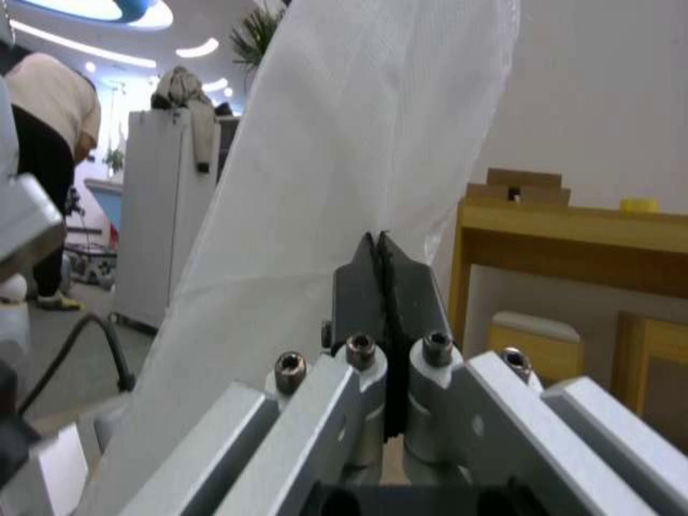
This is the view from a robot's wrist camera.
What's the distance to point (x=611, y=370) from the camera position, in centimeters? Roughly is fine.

165 cm

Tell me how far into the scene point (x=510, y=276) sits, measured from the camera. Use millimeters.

1874 mm

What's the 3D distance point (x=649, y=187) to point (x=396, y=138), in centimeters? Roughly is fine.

204 cm

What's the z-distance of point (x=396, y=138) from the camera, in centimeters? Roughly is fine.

15 cm

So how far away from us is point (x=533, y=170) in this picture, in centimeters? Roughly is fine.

181 cm

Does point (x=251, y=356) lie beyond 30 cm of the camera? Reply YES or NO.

NO

